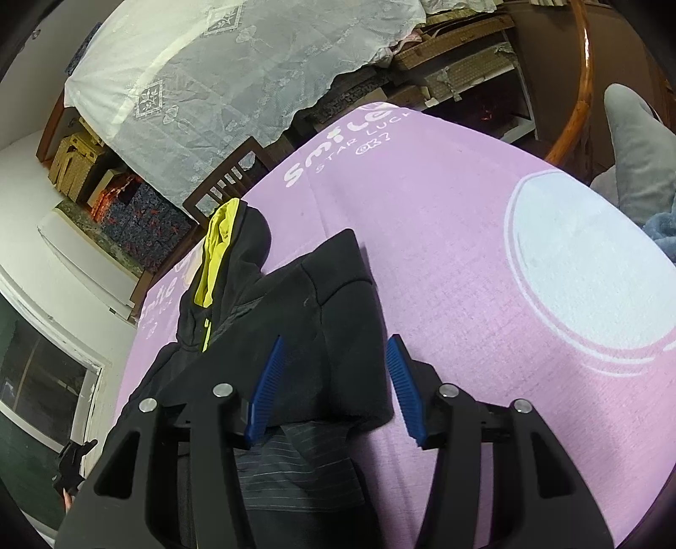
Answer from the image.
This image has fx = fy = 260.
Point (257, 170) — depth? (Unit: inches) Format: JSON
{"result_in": 34.8}
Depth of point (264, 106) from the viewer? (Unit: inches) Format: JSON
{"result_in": 33.2}
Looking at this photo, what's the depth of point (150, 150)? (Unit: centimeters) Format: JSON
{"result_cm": 80.8}
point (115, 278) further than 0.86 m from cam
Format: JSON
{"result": true}
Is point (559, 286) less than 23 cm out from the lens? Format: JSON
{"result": true}
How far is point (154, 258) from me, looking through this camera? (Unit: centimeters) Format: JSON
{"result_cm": 133.7}
